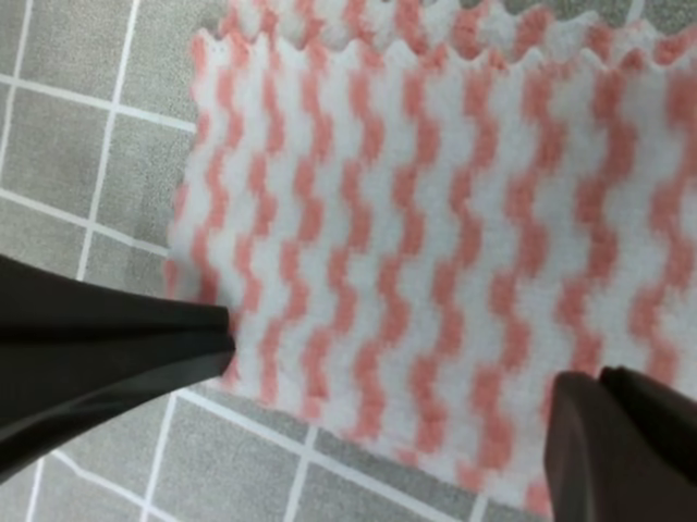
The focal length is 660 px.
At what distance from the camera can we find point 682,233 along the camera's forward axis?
0.140m

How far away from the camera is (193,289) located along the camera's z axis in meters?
0.196

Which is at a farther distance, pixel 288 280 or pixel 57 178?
pixel 57 178

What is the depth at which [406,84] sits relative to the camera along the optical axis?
164mm

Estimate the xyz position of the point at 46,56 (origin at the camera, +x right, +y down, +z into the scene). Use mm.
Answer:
(-96, -74, 220)

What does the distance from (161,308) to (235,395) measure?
0.132 feet

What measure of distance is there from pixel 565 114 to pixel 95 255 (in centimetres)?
14.7

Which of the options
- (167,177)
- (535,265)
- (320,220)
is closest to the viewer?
(535,265)

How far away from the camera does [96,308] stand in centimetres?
14.6

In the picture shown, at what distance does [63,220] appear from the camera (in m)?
0.219

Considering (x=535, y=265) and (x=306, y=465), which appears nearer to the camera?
(x=535, y=265)

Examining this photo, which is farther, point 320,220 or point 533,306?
point 320,220

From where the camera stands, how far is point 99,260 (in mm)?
212

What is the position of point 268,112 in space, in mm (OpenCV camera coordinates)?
(-19, -46, 182)

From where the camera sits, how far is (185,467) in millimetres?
199

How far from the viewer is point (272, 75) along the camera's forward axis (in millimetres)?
181

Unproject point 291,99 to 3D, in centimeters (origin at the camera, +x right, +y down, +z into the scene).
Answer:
(-1.2, -4.9, 17.9)

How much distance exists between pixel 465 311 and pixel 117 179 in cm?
11.8

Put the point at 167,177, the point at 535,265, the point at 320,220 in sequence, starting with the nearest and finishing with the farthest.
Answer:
the point at 535,265, the point at 320,220, the point at 167,177

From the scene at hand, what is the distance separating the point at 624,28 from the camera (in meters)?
0.144

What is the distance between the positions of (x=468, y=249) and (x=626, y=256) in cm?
3.4

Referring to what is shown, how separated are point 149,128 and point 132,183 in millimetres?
18

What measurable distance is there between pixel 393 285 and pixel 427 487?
5.1cm
